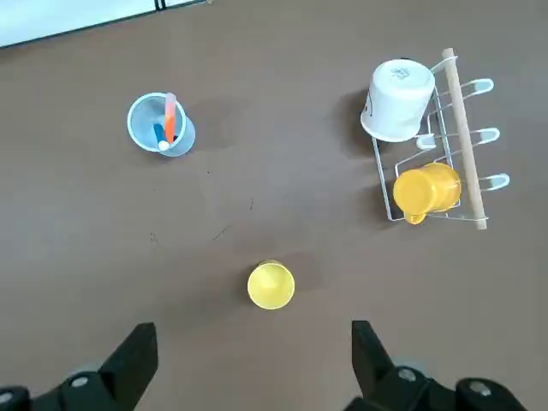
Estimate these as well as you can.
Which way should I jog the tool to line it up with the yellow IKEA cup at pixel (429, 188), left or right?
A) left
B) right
B) right
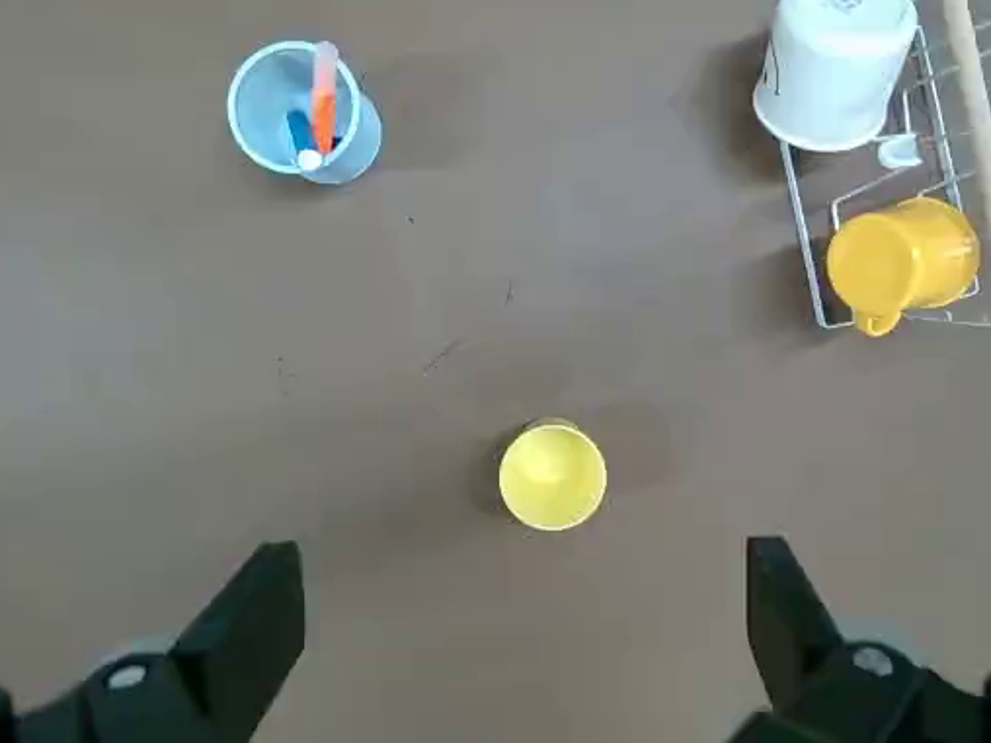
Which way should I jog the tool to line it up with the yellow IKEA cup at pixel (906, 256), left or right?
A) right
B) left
A) right
